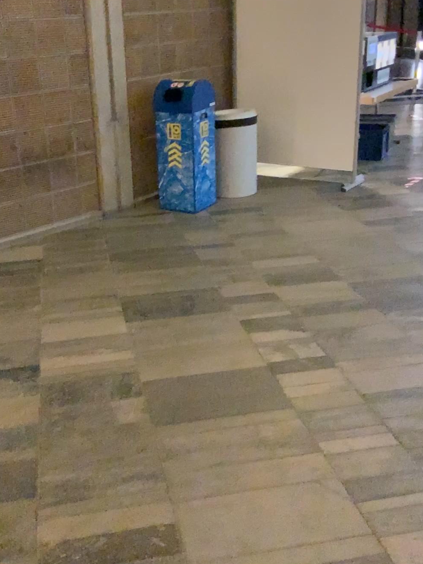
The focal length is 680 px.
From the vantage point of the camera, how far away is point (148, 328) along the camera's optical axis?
11.9 feet

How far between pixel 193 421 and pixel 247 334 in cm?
82

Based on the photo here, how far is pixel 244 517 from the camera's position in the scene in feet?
7.54

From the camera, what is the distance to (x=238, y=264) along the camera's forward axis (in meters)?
4.46

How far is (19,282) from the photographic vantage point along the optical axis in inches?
166

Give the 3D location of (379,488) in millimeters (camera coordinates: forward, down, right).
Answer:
(2431, 708, 576)

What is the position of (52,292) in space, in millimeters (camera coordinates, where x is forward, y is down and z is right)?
(4069, 65, -961)

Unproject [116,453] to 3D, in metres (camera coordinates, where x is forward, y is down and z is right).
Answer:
(2.62, 0.65, -0.36)

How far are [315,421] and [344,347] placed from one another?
0.66 metres

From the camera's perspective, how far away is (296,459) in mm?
2585

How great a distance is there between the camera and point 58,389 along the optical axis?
10.0 ft

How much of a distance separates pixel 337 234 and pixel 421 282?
3.18ft

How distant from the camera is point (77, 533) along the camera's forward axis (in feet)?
7.30

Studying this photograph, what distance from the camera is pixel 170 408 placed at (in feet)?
9.56

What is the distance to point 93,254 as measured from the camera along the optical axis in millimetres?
4650
